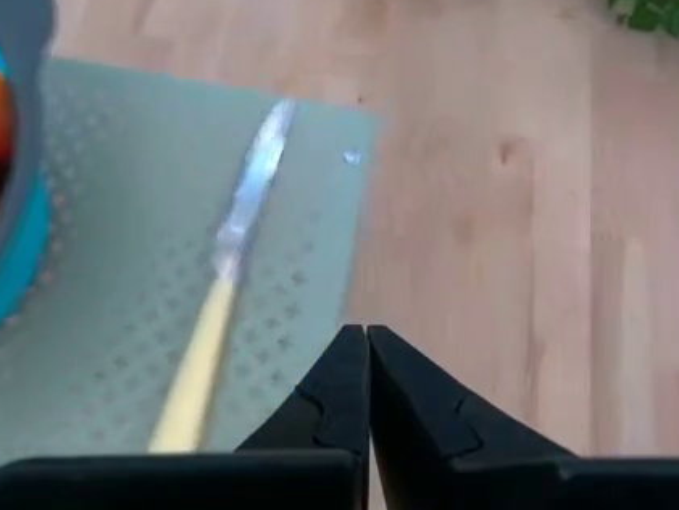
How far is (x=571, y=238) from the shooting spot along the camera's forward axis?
42.9 cm

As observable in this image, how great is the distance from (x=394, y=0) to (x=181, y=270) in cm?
37.4

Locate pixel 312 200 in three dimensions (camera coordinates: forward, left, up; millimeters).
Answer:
(262, 14, 27)

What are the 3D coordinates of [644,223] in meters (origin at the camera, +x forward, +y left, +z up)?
(0.435, -0.248, 0.026)

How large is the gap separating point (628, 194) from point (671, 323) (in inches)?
4.29

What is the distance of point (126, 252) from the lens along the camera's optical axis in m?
0.25

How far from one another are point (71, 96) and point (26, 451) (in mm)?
181

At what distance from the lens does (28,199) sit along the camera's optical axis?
0.18 meters

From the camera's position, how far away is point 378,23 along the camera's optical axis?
0.49m

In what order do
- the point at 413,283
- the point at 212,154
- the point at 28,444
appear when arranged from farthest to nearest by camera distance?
the point at 413,283 > the point at 212,154 > the point at 28,444

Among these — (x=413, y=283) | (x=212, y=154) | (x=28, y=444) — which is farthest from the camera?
(x=413, y=283)

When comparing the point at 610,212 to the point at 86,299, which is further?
the point at 610,212

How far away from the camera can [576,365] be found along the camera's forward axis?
15.60 inches

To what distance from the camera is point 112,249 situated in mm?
249

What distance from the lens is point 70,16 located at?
18.57 inches

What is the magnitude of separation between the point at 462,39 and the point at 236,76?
0.21 m

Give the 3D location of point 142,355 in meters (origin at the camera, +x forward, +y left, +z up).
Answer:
(0.235, 0.091, -0.046)

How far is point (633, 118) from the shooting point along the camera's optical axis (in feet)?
1.53

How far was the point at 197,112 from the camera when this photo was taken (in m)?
0.28

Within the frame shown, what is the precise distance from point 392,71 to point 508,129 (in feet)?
0.38

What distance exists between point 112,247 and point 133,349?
0.05 meters

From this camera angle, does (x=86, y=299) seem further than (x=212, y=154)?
No

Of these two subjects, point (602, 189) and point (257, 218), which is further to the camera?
point (602, 189)
